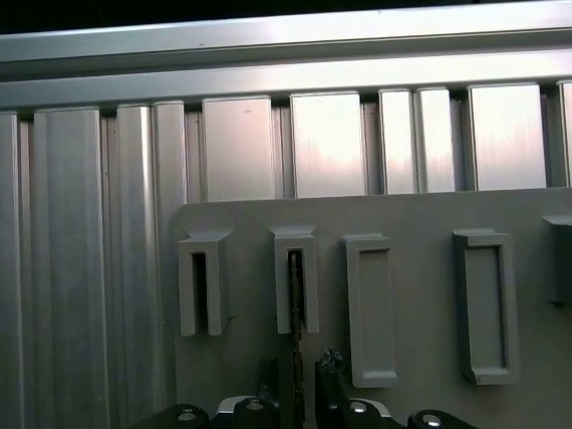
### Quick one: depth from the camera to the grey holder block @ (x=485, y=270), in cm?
16.1 cm from the camera.

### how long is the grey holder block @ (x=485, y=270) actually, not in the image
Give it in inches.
Approximately 2.4 in.

